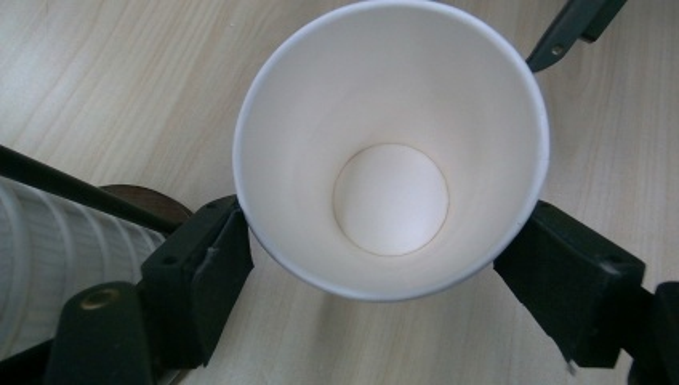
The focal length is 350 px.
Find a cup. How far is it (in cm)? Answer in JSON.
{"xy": [393, 140], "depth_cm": 15.5}
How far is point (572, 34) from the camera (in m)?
0.11
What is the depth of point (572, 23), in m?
0.11
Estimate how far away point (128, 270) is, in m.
0.13
